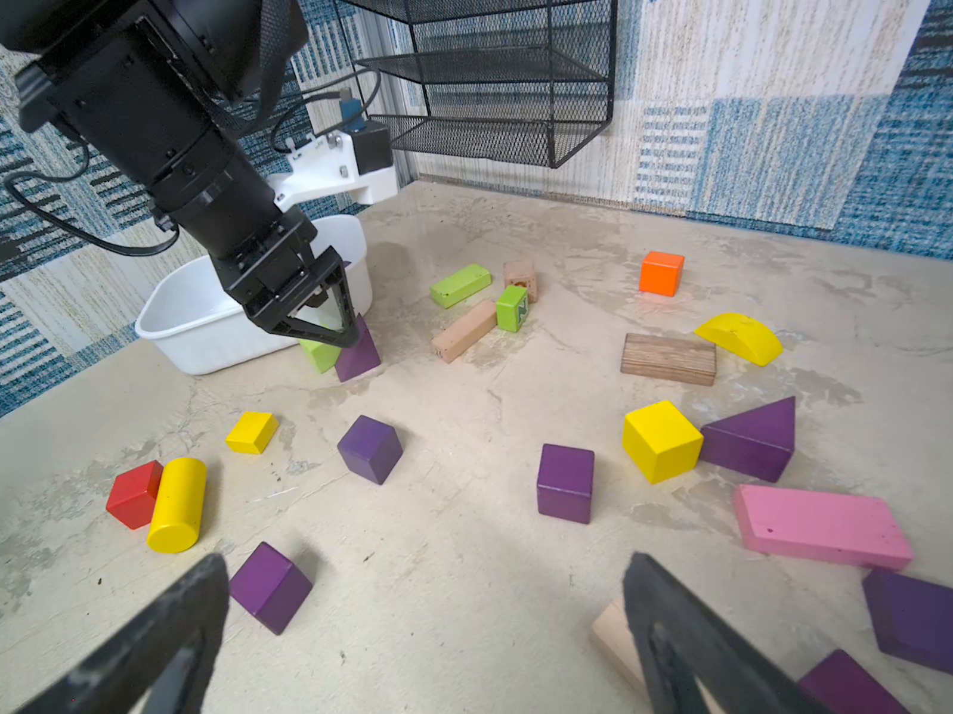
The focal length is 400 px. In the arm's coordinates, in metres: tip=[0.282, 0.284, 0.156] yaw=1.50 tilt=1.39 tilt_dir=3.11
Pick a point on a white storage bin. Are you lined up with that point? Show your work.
White storage bin: pixel (199, 350)
Spot straight below the gripper: below the image
Error right in the image ≈ -0.256 m
Error up in the image ≈ 0.275 m
Image right, in the arm's axes = (cos(yaw), sin(yaw)) = (cos(1.50), sin(1.50)) = (0.071, 0.997)
Image up, in the arm's axes = (-sin(yaw), cos(yaw)) = (-0.997, 0.071)
Move = error right × image right + error up × image up = -0.256 × (0.071, 0.997) + 0.275 × (-0.997, 0.071) = (-0.292, -0.236) m
New position = tip + move = (0.282, 0.284) + (-0.292, -0.236) = (-0.010, 0.048) m
Length of the move = √((-0.292)² + (-0.236)²) = 0.375 m
Lined up (within 0.02 m)? 0.375 ≥ 0.02, so no
